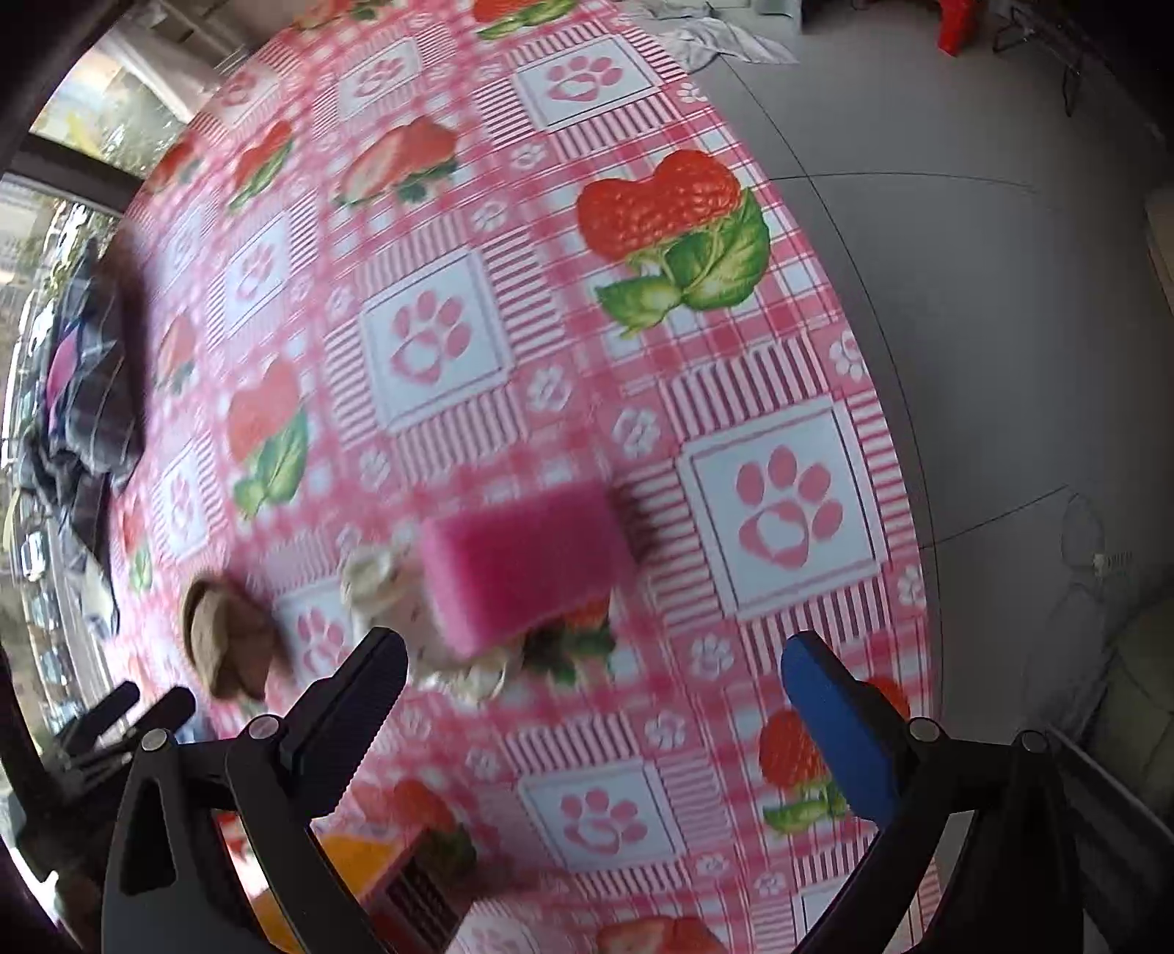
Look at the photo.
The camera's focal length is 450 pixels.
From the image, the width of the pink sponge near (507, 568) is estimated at 4.0 cm.
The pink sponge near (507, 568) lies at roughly 13.8 cm from the camera.
